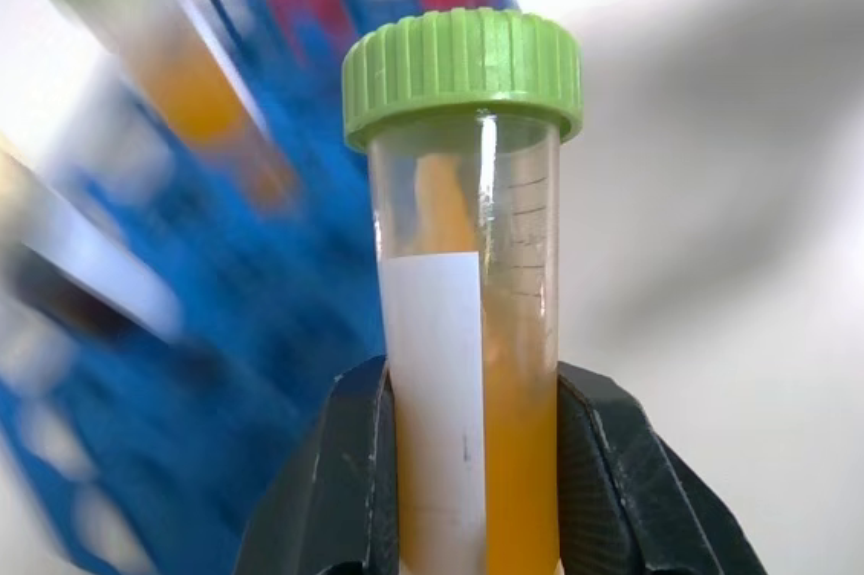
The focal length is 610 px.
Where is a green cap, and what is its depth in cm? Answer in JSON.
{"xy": [479, 57], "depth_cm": 7.3}
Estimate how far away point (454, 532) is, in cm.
7.9
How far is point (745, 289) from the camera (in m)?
0.187
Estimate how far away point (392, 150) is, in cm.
8.0
